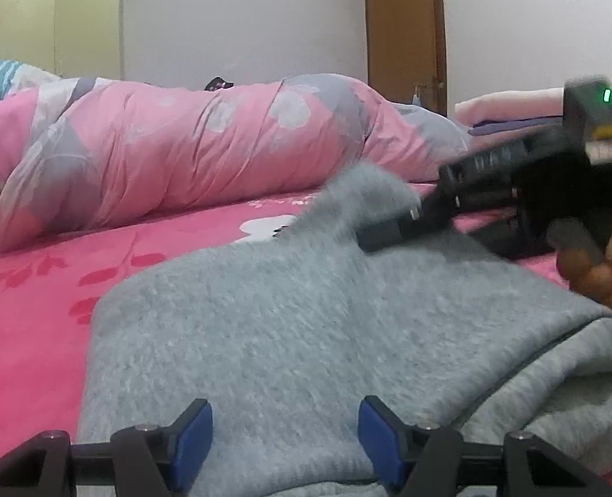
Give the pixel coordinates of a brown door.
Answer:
(405, 15)

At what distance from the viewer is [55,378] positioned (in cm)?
23.5

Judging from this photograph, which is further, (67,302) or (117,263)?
(117,263)

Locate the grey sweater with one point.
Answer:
[281, 318]

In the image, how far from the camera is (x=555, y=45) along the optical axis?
1.38 m

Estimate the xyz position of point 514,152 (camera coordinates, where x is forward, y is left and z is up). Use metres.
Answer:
(0.198, -0.106, 0.052)

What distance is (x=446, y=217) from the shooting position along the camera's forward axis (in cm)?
23.1

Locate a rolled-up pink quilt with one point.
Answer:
(145,157)

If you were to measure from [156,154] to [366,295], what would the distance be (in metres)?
0.55

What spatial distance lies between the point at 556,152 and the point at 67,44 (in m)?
2.31

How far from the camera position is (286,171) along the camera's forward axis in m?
0.82

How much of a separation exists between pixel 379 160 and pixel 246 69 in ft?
6.14

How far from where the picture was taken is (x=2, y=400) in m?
0.21

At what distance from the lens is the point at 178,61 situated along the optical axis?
7.768 feet

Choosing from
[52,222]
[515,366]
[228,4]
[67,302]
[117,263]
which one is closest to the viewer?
[515,366]

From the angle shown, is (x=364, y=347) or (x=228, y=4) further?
(x=228, y=4)

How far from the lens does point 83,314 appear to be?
346mm

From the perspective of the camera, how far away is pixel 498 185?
8.26 inches

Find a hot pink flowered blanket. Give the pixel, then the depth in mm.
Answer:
(14, 329), 311 mm

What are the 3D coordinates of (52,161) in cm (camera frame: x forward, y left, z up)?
(55.1, 37.2, 14.4)

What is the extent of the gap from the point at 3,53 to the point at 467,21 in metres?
2.30
